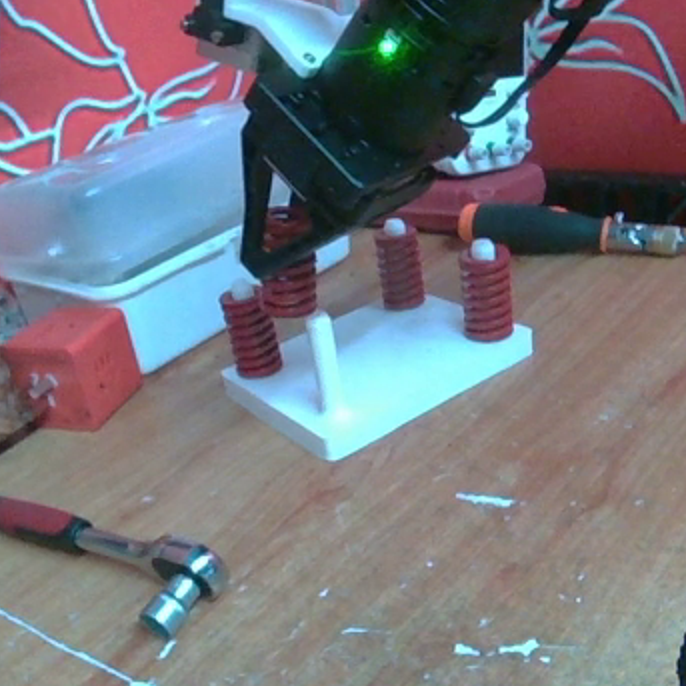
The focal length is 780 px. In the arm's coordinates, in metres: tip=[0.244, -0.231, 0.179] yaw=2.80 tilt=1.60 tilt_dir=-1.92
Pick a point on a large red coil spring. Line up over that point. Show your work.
Large red coil spring: pixel (255, 339)
Spot straight below the gripper: below the picture
Offset right in the picture ≈ -0.054 m
Offset up in the picture ≈ 0.361 m
Picture right, in the arm's axes = (cos(yaw), sin(yaw)) = (cos(2.80), sin(2.80)) = (-0.942, 0.335)
Picture up, in the arm's axes = (-sin(yaw), cos(yaw)) = (-0.335, -0.942)
Move = offset right × picture right + offset up × picture up = -0.054 × (-0.942, 0.335) + 0.361 × (-0.335, -0.942) = (-0.070, -0.358) m
New position = tip + move = (0.244, -0.231) + (-0.070, -0.358) = (0.174, -0.589) m
Length of the move = √((-0.070)² + (-0.358)²) = 0.365 m
Already lined up (within 0.02 m)? 0.365 ≥ 0.02, so no
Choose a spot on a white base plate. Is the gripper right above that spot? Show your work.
White base plate: pixel (405, 363)
Spot straight below the gripper: below the picture
Offset right in the picture ≈ 0.032 m
Offset up in the picture ≈ 0.354 m
Picture right, in the arm's axes = (cos(yaw), sin(yaw)) = (cos(2.80), sin(2.80)) = (-0.942, 0.335)
Picture up, in the arm's axes = (-sin(yaw), cos(yaw)) = (-0.335, -0.942)
Move = offset right × picture right + offset up × picture up = 0.032 × (-0.942, 0.335) + 0.354 × (-0.335, -0.942) = (-0.149, -0.323) m
New position = tip + move = (0.244, -0.231) + (-0.149, -0.323) = (0.095, -0.554) m
Length of the move = √((-0.149)² + (-0.323)²) = 0.356 m
Lined up (within 0.02 m)? 0.356 ≥ 0.02, so no
